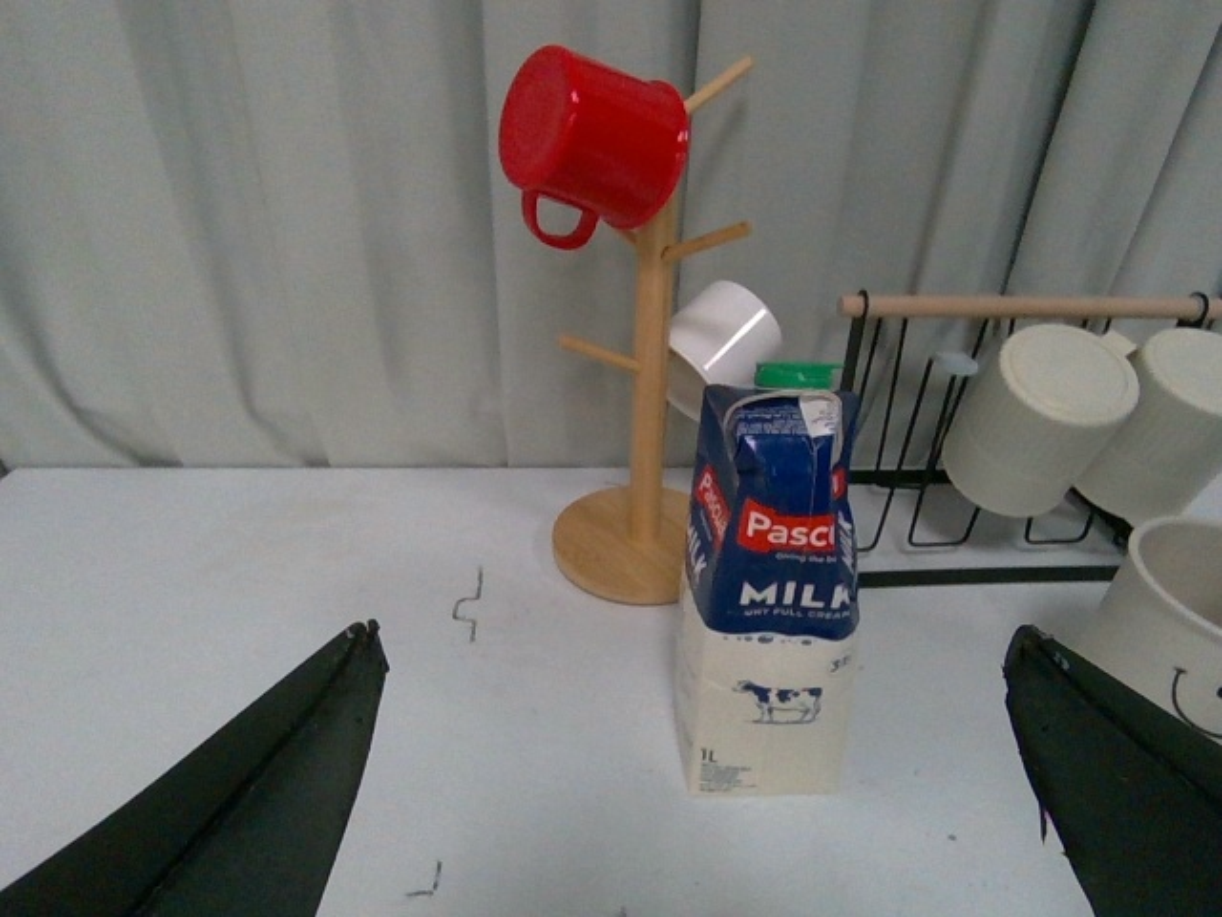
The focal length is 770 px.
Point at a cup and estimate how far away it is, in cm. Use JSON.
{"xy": [592, 134], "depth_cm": 33.6}
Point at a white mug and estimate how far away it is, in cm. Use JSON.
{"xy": [722, 333], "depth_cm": 45.9}
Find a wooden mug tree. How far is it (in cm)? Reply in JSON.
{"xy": [617, 539], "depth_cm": 52.0}
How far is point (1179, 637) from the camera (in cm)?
32.7
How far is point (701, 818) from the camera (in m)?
0.355
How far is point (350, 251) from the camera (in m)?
0.494
